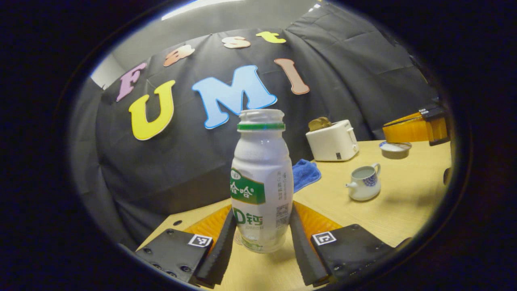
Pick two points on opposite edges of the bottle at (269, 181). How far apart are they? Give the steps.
Real size ~ 5.0 cm
Edge pixels: (230, 181), (293, 181)
Apparent size = 293 - 230 = 63 px
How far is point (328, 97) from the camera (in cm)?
59.3
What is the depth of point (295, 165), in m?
0.528
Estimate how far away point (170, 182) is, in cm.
51.1
